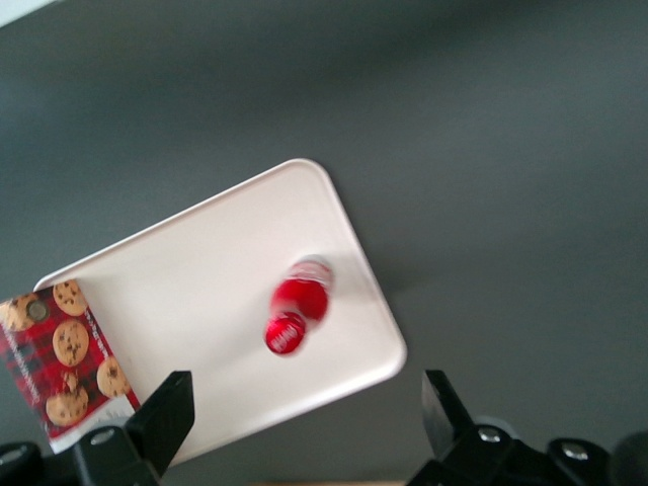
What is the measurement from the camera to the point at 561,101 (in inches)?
16.41

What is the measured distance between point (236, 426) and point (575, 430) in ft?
1.33

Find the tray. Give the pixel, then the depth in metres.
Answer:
(182, 274), 0.447 metres

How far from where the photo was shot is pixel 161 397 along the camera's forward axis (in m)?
0.12

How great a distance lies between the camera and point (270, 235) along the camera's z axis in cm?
43.9

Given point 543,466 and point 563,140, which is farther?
point 563,140

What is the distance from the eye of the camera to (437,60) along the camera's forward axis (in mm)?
415

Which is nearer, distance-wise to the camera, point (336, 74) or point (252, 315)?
point (336, 74)

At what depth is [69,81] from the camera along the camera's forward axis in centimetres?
42.6

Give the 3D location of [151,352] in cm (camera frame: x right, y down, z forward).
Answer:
(-20.9, 12.9, 45.7)

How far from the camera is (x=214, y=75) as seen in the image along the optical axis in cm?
42.2

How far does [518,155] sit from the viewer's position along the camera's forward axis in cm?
42.4

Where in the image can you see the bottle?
(292,309)

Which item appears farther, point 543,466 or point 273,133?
point 273,133

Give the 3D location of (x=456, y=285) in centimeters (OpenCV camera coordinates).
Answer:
(14.5, 4.7, 44.3)

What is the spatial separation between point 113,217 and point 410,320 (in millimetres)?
359

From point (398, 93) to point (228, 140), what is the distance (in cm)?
19.2

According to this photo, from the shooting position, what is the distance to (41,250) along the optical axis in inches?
17.65

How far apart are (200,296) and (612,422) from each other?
507 mm
